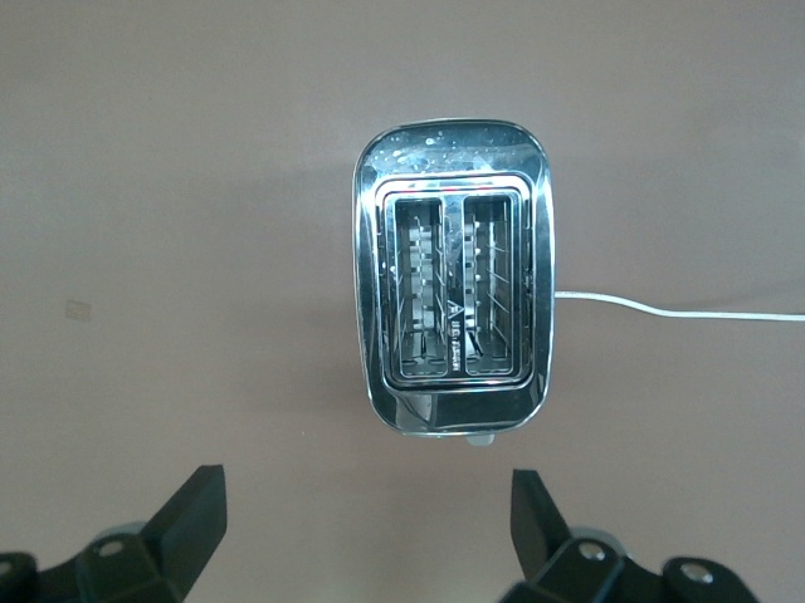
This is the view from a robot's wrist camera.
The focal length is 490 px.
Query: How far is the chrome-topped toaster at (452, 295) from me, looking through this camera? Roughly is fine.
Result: Around 379mm.
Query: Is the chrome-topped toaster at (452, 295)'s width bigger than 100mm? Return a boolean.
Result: True
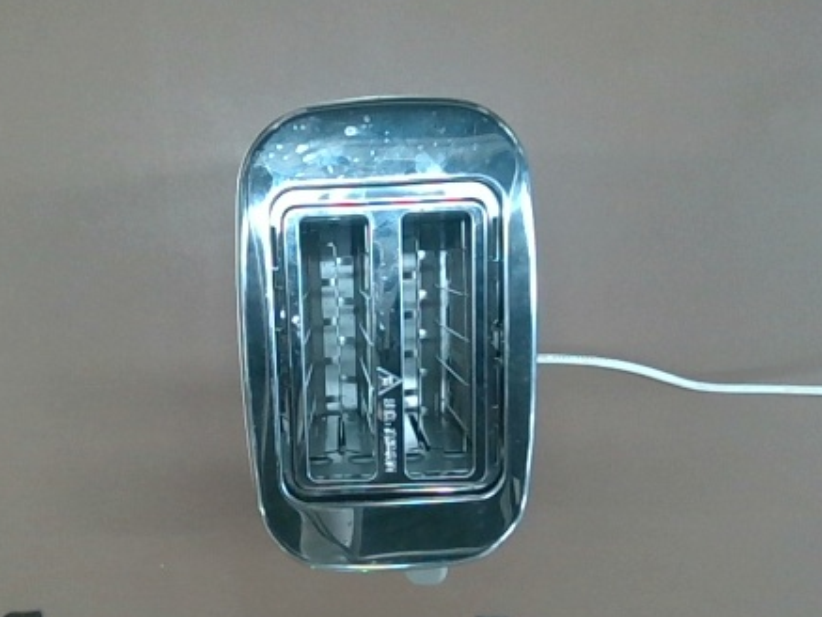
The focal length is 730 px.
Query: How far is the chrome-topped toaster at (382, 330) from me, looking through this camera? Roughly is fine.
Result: Around 379mm.
